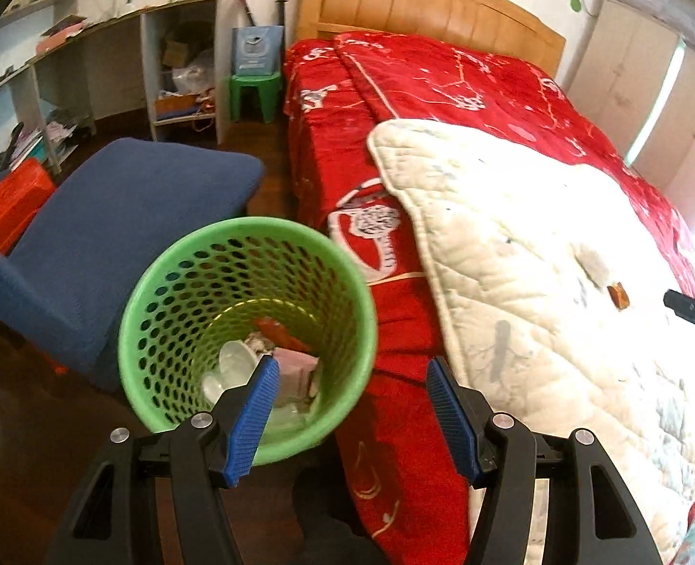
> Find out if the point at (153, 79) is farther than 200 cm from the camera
no
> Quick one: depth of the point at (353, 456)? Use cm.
It's about 32.1 cm away.
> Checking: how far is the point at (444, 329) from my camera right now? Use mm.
236 mm or so.
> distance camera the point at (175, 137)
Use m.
Looks like 1.196 m.
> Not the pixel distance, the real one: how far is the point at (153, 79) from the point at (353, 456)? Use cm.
Close to 158.9 cm.
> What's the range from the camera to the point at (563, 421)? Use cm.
Maybe 15.6 cm.
